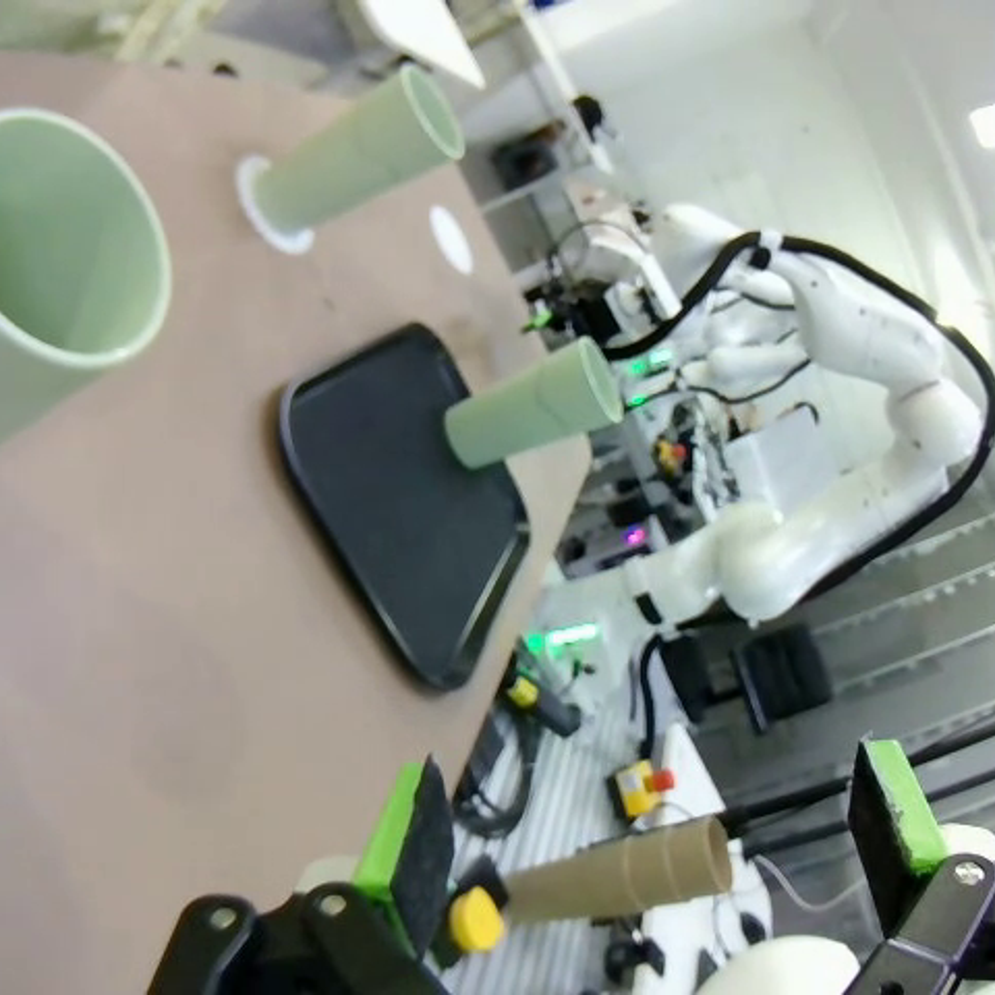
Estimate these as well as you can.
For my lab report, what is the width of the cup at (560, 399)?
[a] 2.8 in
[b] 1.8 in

a

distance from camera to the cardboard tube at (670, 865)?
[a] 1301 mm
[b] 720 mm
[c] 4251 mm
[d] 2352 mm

b

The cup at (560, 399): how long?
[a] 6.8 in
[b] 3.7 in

a

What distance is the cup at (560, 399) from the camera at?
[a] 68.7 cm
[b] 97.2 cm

a

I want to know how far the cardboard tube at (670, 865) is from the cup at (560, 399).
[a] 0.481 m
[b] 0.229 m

a

